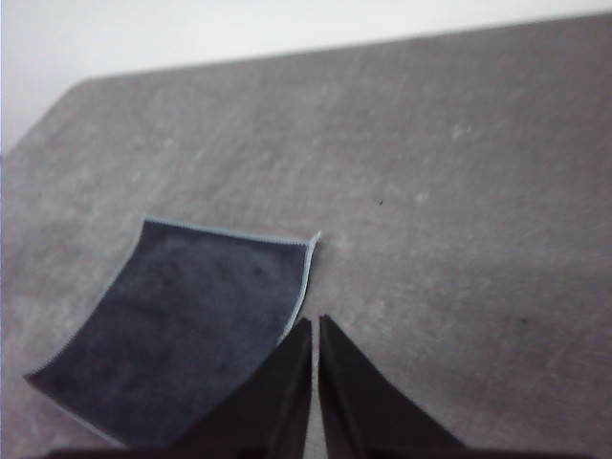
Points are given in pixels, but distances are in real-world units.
[INFO] pixel (x=575, y=323) distance from pixel (x=241, y=316): 27.7 cm.
[INFO] distance from camera to pixel (x=396, y=367): 33.3 cm.
[INFO] estimated depth of pixel (x=491, y=238): 36.7 cm.
[INFO] range to pixel (x=39, y=84): 104.0 cm.
[INFO] pixel (x=39, y=84) ↔ pixel (x=595, y=385) distance: 121.7 cm.
[INFO] pixel (x=595, y=385) distance from viewpoint: 28.0 cm.
[INFO] pixel (x=241, y=316) depth value: 41.5 cm.
[INFO] distance from camera to pixel (x=575, y=323): 30.6 cm.
